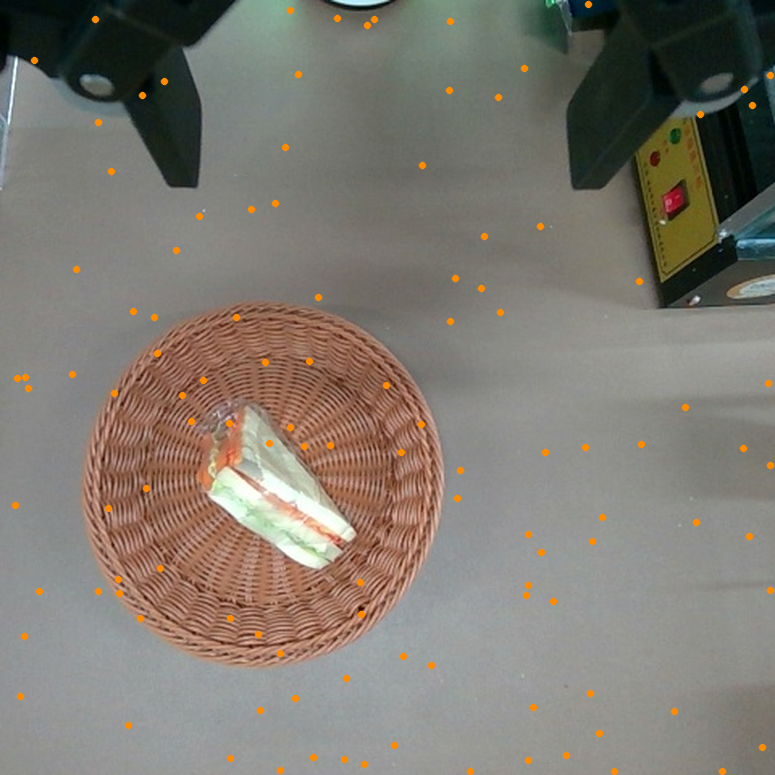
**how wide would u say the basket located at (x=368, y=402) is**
The basket located at (x=368, y=402): about 292 millimeters.

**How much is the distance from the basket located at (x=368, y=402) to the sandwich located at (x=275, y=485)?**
I'd say 145 millimeters.

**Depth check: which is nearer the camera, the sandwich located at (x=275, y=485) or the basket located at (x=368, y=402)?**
The sandwich, by the look of it.

